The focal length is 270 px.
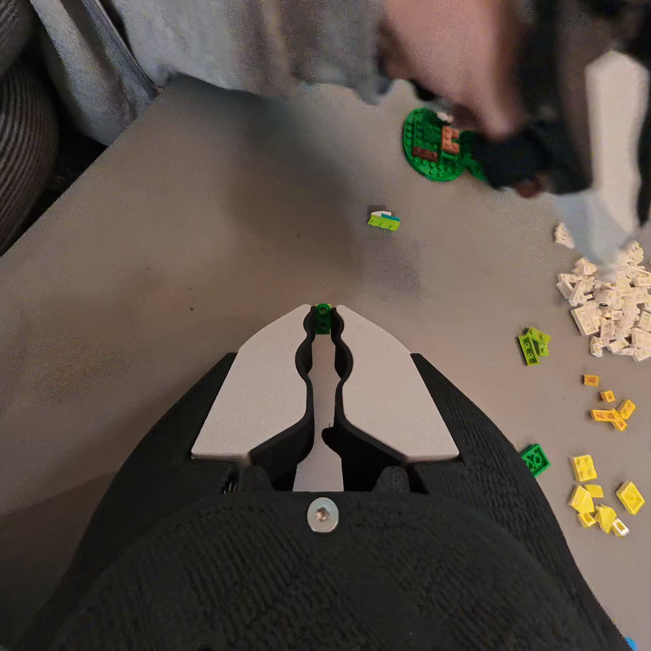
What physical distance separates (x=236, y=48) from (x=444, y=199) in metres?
0.18

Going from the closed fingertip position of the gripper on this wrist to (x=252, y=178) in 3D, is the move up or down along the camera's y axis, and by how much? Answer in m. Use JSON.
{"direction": "up", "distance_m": 0.103}

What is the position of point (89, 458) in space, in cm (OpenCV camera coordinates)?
(-12.5, 7.1, 14.5)

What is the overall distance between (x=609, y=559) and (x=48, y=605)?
312mm

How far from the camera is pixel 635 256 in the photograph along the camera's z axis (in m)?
0.27

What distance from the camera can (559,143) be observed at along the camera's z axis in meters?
0.10

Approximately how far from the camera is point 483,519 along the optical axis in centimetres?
5.1

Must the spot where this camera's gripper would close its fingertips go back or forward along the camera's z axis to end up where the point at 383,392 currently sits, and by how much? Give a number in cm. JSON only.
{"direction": "back", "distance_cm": 6.4}

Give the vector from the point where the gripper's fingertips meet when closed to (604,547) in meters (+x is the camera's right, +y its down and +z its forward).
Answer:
(0.200, 0.166, 0.051)

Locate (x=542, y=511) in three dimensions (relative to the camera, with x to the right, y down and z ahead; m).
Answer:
(0.043, 0.037, 0.054)

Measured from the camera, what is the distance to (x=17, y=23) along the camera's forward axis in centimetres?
14.8

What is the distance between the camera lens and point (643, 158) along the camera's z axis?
118 millimetres

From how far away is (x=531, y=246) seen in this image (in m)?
0.25

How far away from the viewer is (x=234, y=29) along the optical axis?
154 millimetres

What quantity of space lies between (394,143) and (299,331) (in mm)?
229

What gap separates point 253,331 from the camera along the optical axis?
18.0cm

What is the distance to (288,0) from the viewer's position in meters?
0.14

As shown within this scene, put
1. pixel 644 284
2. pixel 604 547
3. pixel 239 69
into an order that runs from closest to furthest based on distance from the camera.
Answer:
pixel 239 69
pixel 604 547
pixel 644 284

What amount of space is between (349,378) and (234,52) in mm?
206

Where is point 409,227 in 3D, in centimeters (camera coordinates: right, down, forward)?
(7.0, -8.1, 22.7)

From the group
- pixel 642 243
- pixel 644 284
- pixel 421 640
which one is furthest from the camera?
pixel 642 243

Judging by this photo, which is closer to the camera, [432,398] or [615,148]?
[432,398]

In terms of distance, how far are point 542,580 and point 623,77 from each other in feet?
0.51

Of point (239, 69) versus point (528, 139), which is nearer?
point (528, 139)

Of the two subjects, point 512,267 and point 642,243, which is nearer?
point 512,267

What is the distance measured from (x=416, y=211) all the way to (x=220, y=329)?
0.18 m

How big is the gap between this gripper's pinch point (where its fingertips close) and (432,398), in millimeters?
79
